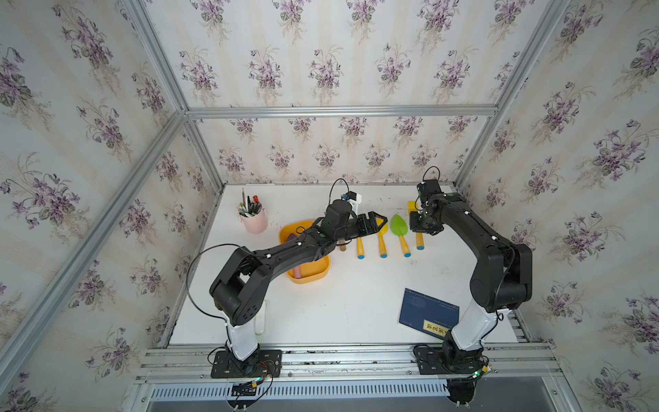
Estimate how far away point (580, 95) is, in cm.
70.2
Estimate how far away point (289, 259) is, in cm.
55.5
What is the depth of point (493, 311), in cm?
51.1
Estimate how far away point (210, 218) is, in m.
1.160
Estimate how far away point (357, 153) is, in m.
1.153
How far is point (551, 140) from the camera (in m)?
0.795
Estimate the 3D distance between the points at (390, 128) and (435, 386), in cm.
91.2
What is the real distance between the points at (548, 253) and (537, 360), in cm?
32.8
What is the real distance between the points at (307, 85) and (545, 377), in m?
1.197
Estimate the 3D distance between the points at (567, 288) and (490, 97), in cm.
70.0
